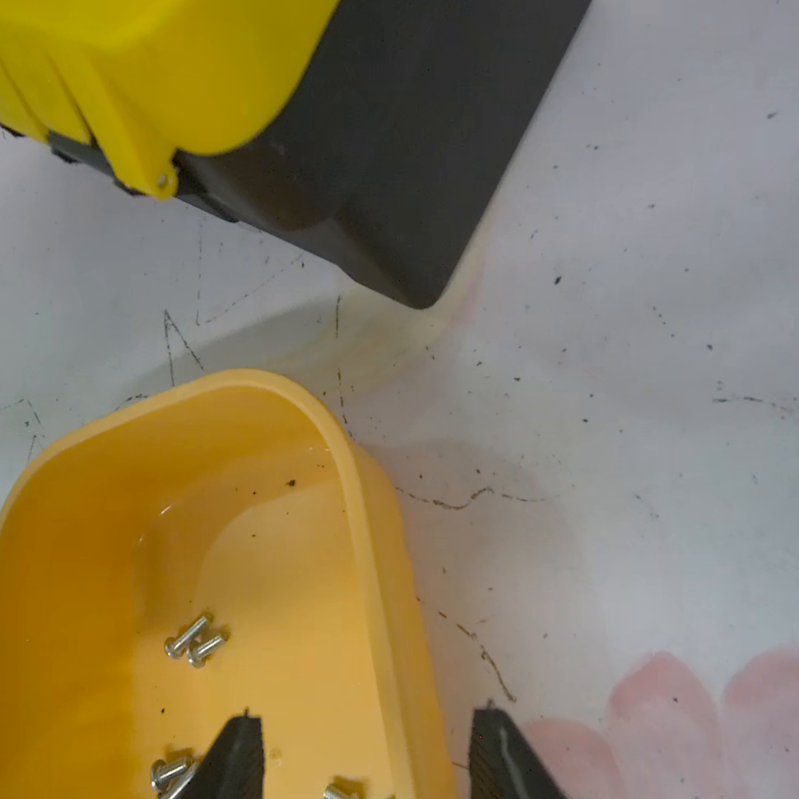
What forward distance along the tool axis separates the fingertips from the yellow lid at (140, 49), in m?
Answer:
0.039 m
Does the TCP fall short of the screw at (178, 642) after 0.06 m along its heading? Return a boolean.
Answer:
True
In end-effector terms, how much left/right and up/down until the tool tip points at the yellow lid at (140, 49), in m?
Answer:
Left by 0.035 m, up by 0.099 m
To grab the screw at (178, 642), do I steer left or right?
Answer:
Left
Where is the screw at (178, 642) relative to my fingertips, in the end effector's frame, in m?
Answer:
Left by 0.079 m, down by 0.096 m, forward by 0.113 m
